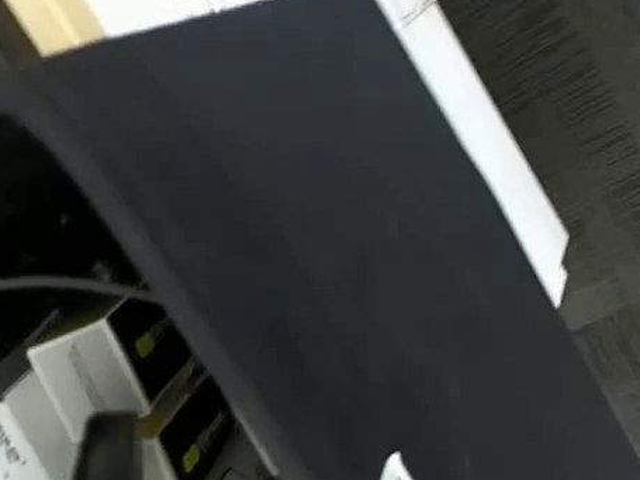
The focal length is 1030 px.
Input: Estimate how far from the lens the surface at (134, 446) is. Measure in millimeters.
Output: About 140 millimeters
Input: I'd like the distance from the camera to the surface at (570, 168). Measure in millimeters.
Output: About 1456 millimeters
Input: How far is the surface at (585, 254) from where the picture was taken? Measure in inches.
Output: About 58.7 inches
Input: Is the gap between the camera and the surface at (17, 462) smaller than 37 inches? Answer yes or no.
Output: Yes
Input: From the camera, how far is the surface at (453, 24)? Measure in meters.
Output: About 1.437 meters
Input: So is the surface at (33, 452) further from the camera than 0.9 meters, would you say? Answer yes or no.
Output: No
